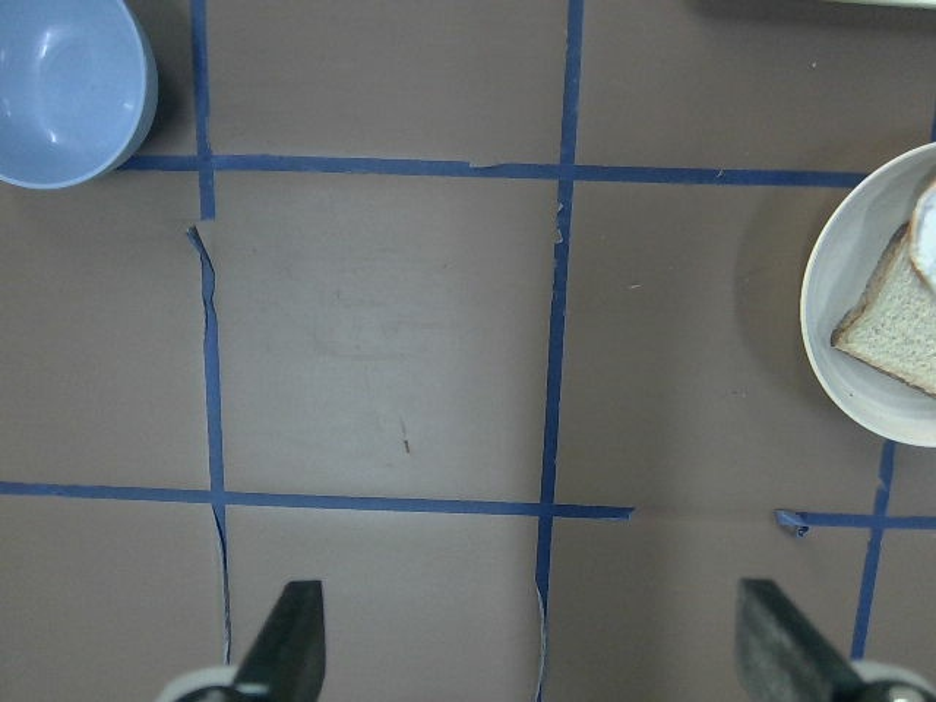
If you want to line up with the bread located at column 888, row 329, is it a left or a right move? right
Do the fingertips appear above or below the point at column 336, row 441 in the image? below
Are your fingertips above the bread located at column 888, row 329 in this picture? no
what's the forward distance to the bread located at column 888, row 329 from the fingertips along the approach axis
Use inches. approx. 11.6 inches
